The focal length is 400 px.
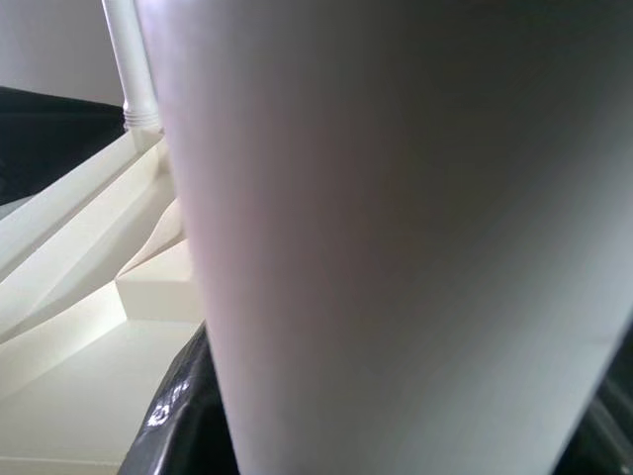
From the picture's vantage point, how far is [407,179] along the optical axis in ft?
0.162

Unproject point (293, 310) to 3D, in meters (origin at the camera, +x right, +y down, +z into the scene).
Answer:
(-0.004, 0.012, 0.060)

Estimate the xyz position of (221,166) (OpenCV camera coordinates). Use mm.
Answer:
(-13, -9, 56)

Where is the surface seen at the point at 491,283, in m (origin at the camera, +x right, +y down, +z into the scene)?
(0.023, 0.007, 0.054)

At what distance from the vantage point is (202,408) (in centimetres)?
6.4

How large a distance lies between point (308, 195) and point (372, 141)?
1.1 centimetres

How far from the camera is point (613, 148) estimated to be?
0.050m

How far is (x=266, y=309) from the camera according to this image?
0.062m

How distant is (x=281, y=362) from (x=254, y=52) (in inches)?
1.77

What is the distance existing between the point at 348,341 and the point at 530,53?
0.043 metres

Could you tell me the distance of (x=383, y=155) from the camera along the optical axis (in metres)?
0.049

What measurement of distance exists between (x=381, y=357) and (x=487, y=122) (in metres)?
0.036

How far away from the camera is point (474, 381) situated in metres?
0.061

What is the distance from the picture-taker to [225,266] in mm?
63

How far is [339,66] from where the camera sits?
0.151ft

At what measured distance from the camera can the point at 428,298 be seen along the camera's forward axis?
0.181 feet

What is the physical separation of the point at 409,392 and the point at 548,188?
36mm

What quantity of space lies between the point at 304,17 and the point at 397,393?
54 mm
